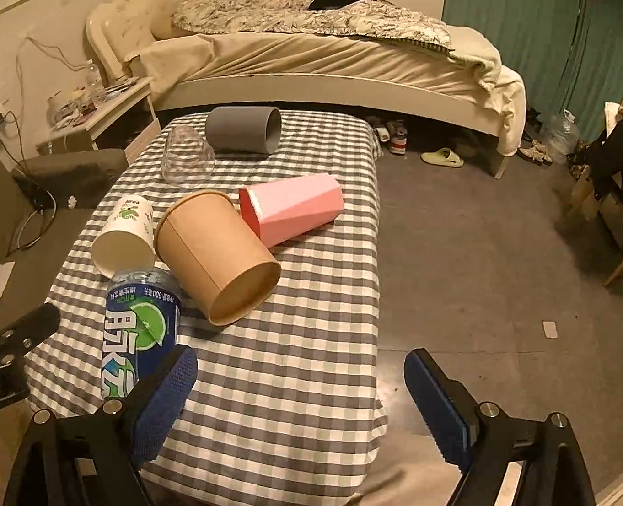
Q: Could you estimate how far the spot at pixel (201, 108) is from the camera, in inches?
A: I'd estimate 51.0 in.
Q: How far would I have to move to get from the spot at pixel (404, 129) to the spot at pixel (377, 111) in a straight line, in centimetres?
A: roughly 16.6 cm
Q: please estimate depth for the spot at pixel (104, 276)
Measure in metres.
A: The depth is 0.263 m.
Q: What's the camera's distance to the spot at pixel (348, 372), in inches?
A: The spot at pixel (348, 372) sits about 8.5 in away.
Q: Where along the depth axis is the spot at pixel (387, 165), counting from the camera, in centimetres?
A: Approximately 127.0 cm.
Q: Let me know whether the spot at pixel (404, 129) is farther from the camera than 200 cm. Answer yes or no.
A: no
